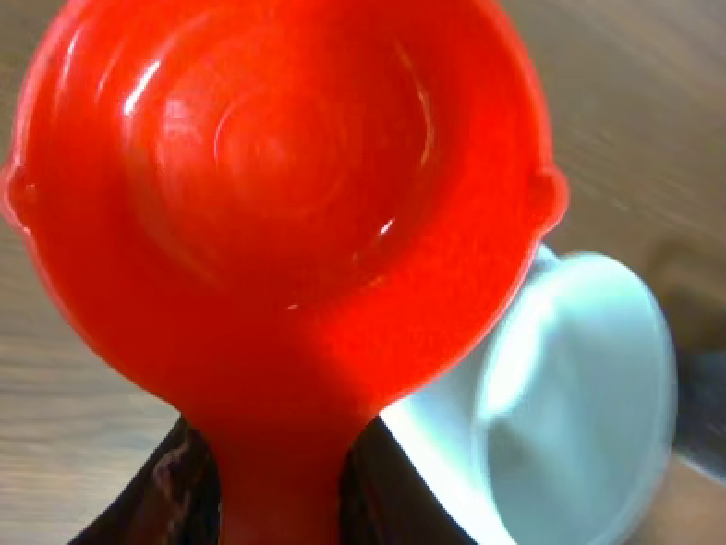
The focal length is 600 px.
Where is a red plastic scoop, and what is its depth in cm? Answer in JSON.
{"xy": [281, 194], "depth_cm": 9.3}
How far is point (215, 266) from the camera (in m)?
0.09
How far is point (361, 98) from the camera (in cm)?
9.2
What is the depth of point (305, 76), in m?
0.09
